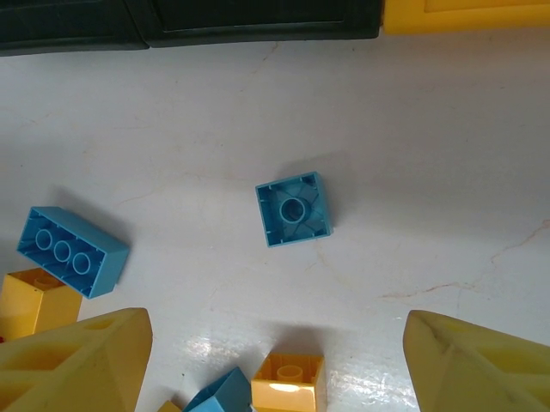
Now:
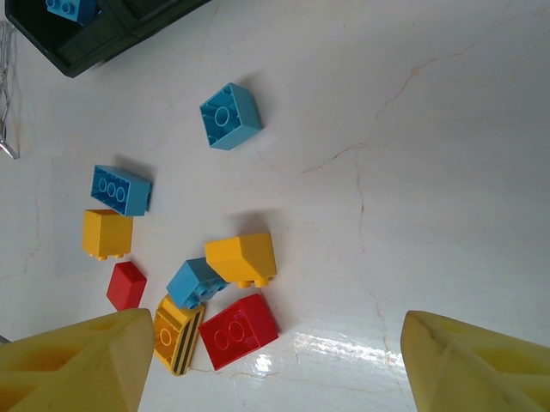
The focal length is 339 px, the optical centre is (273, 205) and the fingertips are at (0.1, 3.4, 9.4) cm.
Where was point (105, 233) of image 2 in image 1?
[45, 316]
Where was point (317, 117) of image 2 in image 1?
[414, 237]
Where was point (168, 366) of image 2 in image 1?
out of view
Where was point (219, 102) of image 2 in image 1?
[291, 190]
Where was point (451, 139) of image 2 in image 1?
out of view
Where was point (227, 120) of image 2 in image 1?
[300, 218]
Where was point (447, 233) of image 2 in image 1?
out of view
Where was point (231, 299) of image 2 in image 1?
out of view
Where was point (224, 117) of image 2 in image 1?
[296, 213]
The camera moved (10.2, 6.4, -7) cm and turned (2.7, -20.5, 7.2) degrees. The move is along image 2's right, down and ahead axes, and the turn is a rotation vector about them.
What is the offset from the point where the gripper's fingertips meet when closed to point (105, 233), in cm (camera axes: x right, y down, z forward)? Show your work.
In image 1: (45, 316)
Lens distortion: small
With the camera's turn undone = (45, 316) rotated by (-2.7, 20.5, -7.2) degrees = (203, 334)
Shift in y = 334 - 233 = 101 px
Pixels from centre = 334 - 205 = 129 px
Depth = (focal length * move down - pixels from centre * move ahead) / shift = (339 * 6.4 - 129 * (-7)) / 101 = (2169.6 - (-903)) / 101 = 3072.6 / 101 = 30.4 cm
Right of the camera = (x - centre x) * depth / focal length = (105 - 273) * 30.4 / 339 = -15.1 cm
Down from the camera = (y - centre y) * depth / focal length = (233 - 205) * 30.4 / 339 = 2.5 cm
From the fingertips = (right, down, depth) - fingertips = (-15.1, 2.5, 30.4) - (0.1, 3.4, 9.4) = (-15.2, -0.9, 21.0) cm
Is that point where the fingertips would close? no
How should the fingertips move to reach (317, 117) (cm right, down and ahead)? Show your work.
In image 1: (414, 237)
Lens distortion: small
With the camera's turn undone = (414, 237) rotated by (-2.7, 20.5, -7.2) degrees = (596, 232)
Shift in x = 596 - 317 = 279 px
Pixels from centre = 596 - 273 = 323 px
Depth = (focal length * move right - pixels from centre * move ahead) / shift = (339 * 10.2 - 323 * (-7)) / 279 = (3457.8 - (-2261)) / 279 = 5718.8 / 279 = 20.5 cm
Right of the camera = (x - centre x) * depth / focal length = (317 - 273) * 20.5 / 339 = 2.7 cm
Down from the camera = (y - centre y) * depth / focal length = (117 - 205) * 20.5 / 339 = -5.3 cm
From the fingertips = (right, down, depth) - fingertips = (2.7, -5.3, 20.5) - (0.1, 3.4, 9.4) = (2.6, -8.7, 11.1) cm
Is that point where the fingertips would close? no
